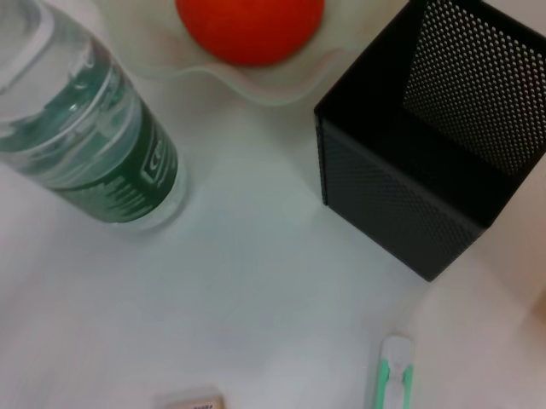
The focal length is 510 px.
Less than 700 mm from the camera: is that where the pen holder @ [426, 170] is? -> yes
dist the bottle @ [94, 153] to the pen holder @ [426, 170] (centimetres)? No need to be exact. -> 17
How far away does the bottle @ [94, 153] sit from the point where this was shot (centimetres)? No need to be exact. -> 20
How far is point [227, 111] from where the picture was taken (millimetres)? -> 316
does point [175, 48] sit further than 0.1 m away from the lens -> yes
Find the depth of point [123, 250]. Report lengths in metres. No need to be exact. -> 0.29
